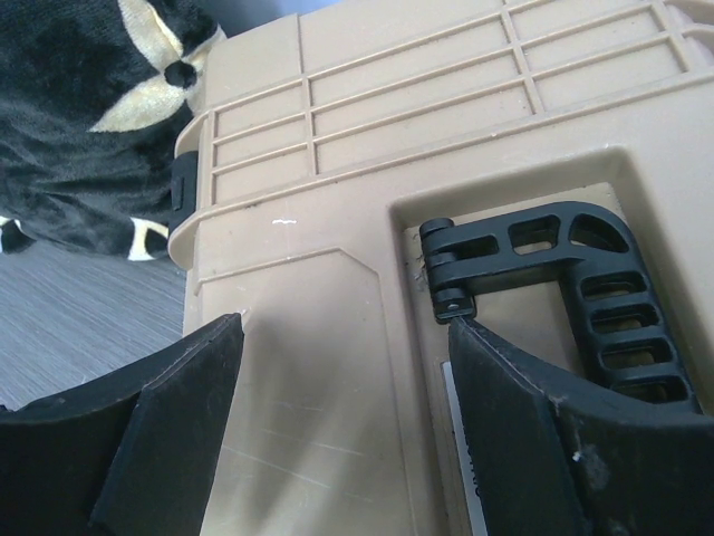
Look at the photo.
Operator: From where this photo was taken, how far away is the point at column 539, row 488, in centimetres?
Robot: Around 8.0cm.
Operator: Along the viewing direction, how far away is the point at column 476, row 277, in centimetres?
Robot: About 14.0cm.
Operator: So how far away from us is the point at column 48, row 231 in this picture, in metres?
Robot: 0.404m, roughly.
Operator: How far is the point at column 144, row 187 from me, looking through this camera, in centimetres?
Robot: About 36.1cm from the camera.
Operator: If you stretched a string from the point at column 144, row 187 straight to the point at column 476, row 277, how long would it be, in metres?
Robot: About 0.314m.
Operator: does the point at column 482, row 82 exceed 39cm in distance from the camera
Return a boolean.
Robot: false
